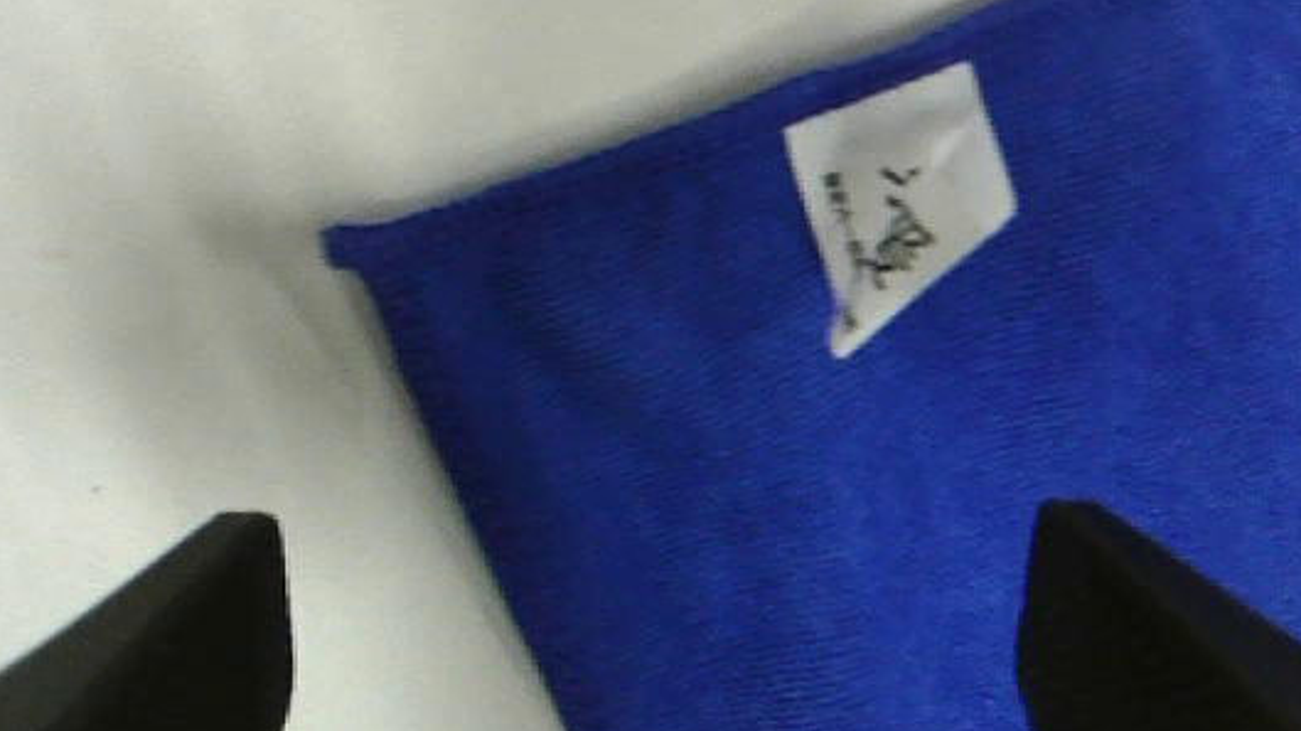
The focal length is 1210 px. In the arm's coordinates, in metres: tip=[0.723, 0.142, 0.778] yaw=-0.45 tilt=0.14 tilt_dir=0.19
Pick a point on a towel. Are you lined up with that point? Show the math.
Towel: pixel (753, 537)
Going straight down, the gripper lands at: (610, 410)
Error right in the picture ≈ 0.021 m
Error up in the picture ≈ -0.020 m
Picture right, in the arm's axes = (cos(yaw), sin(yaw)) = (cos(-0.45), sin(-0.45)) = (0.900, -0.435)
Picture up, in the arm's axes = (-sin(yaw), cos(yaw)) = (0.435, 0.900)
Move = error right × picture right + error up × picture up = 0.021 × (0.900, -0.435) + (-0.020) × (0.435, 0.900) = (0.010, -0.027) m
New position = tip + move = (0.723, 0.142) + (0.010, -0.027) = (0.733, 0.115) m
Distance to move = √(0.010² + (-0.027)²) = 0.029 m
Lined up (within 0.02 m)? 0.029 ≥ 0.02, so no
